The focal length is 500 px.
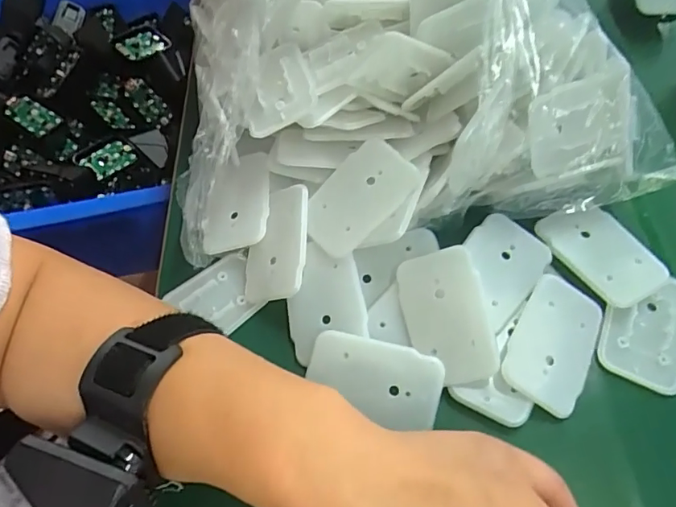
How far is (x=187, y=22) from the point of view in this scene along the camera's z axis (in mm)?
651

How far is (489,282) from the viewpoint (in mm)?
266

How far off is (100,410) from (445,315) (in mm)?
168

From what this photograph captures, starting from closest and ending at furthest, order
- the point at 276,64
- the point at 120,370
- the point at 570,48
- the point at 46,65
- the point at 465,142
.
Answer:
the point at 120,370 < the point at 465,142 < the point at 570,48 < the point at 276,64 < the point at 46,65

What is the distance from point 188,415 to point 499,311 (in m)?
0.164

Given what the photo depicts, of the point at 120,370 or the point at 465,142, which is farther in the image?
the point at 465,142

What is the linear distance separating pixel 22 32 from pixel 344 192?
0.556 meters

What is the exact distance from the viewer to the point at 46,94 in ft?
1.865

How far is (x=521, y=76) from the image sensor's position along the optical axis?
246mm

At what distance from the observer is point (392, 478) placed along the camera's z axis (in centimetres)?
17.5

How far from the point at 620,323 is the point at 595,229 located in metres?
0.056

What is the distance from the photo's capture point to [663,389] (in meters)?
0.252

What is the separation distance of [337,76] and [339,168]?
51 millimetres

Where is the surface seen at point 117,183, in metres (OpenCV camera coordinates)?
(-0.229, -0.073, 0.514)

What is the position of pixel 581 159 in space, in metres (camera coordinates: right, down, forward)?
(0.131, -0.050, 0.267)

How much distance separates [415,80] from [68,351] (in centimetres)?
22.5

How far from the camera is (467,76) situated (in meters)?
0.270

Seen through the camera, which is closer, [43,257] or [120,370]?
[120,370]

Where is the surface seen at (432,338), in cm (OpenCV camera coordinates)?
(5.0, 4.5, 26.1)

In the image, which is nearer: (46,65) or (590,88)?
(590,88)

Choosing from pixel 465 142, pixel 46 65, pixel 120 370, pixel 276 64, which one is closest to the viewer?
pixel 120 370

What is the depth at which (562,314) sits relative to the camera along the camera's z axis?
0.861ft

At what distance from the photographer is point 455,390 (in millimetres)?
254
